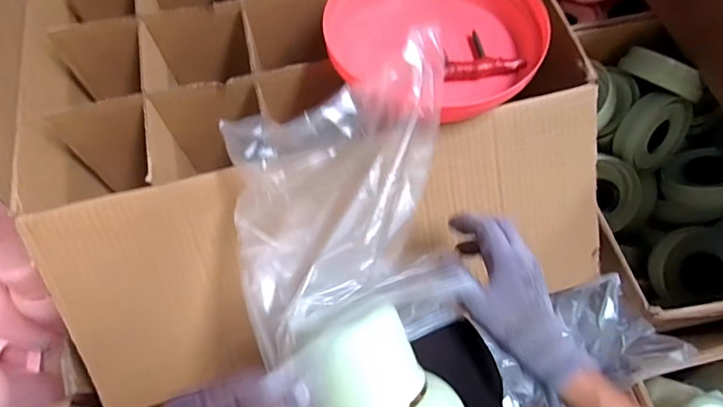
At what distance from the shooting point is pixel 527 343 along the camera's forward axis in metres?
0.375

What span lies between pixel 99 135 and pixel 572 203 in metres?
0.565

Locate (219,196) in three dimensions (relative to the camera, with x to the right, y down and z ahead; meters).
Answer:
(-0.140, -0.007, 0.470)

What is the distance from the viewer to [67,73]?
61.4cm

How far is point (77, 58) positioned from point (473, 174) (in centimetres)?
52.4

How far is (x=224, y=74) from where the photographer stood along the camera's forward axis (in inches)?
26.01

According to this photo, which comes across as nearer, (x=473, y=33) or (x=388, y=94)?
(x=388, y=94)

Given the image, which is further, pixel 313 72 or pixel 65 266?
pixel 313 72

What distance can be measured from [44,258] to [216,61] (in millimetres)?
326

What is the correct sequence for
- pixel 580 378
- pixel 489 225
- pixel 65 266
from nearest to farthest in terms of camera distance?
pixel 580 378, pixel 489 225, pixel 65 266

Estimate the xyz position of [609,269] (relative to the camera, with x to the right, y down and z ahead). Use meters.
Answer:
(0.304, 0.080, 0.581)

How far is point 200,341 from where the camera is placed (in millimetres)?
516

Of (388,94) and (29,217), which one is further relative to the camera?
(29,217)

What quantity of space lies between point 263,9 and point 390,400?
0.480m

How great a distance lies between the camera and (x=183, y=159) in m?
0.609

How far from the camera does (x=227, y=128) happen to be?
435mm

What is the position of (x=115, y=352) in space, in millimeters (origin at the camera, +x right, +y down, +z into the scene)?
(-260, 158, 502)

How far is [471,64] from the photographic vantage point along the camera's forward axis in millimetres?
504

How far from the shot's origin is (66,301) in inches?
18.62

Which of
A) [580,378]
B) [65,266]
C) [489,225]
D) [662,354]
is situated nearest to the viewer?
[580,378]

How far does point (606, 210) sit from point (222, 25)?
2.073ft

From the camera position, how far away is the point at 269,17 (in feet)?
1.960

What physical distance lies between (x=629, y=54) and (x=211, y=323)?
2.521ft
